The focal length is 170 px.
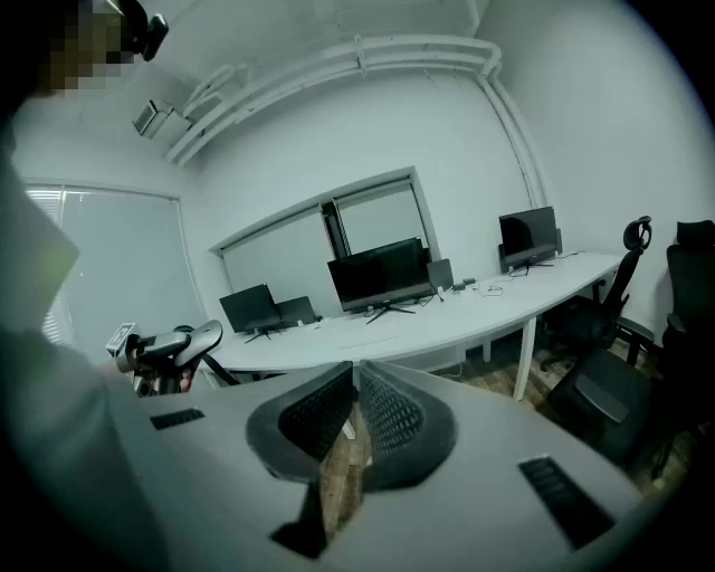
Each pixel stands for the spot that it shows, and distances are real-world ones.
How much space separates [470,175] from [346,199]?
3.358 feet

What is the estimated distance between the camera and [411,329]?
0.846 metres

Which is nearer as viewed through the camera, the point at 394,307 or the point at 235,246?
the point at 394,307

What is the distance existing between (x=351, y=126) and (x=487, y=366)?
90.40 inches

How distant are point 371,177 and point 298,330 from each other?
4.358 ft

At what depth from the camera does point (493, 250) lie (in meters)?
1.120

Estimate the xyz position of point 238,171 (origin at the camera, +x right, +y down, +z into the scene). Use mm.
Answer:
(-1160, -1089, 1264)

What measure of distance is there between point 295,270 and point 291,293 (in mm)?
223

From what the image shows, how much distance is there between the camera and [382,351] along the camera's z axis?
736 mm

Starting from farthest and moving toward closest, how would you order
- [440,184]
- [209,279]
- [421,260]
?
[209,279]
[440,184]
[421,260]

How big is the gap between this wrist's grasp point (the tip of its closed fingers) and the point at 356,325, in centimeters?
100.7

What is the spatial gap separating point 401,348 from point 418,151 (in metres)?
1.360

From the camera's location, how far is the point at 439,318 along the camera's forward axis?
2.774ft

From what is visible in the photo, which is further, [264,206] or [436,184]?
[264,206]

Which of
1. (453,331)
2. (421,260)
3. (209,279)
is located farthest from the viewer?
(209,279)

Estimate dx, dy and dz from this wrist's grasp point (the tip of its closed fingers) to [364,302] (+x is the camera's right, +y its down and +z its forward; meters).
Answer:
(0.053, 0.071, 0.984)

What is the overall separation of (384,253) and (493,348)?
1.437 meters

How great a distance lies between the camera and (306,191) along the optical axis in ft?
3.995

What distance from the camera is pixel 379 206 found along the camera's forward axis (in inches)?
52.92

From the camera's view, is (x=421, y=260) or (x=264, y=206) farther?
(x=264, y=206)

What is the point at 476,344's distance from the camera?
51.47 inches

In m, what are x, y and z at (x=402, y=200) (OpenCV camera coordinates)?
(0.378, -0.694, 1.310)

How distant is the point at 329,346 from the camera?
0.917 metres

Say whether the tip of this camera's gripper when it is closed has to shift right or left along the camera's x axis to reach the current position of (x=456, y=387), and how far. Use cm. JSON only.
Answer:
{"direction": "right", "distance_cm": 5.3}

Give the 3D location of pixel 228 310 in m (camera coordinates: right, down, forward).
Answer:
(-1.184, 0.247, 1.319)

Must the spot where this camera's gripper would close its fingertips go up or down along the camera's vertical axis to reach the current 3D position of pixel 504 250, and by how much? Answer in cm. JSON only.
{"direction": "up", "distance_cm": 27.6}

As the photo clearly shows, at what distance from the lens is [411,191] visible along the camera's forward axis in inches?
50.58
